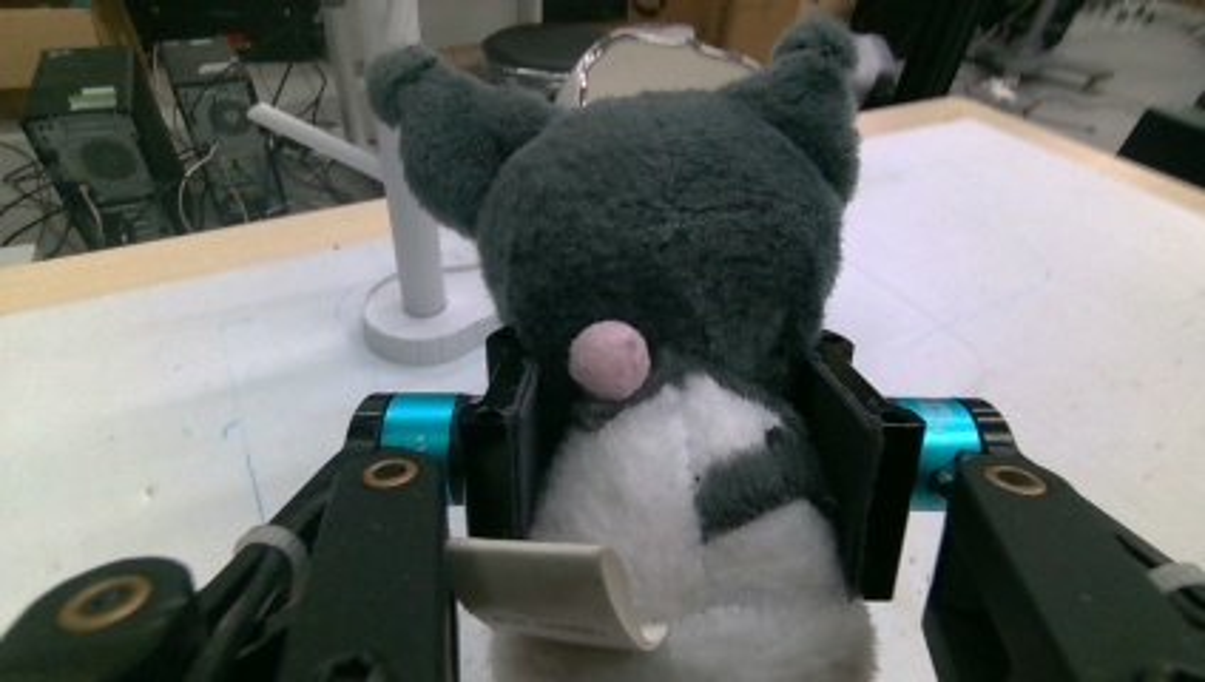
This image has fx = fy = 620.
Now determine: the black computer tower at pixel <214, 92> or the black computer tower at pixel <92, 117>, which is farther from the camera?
the black computer tower at pixel <214, 92>
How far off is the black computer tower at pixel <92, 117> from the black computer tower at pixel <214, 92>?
25.3 centimeters
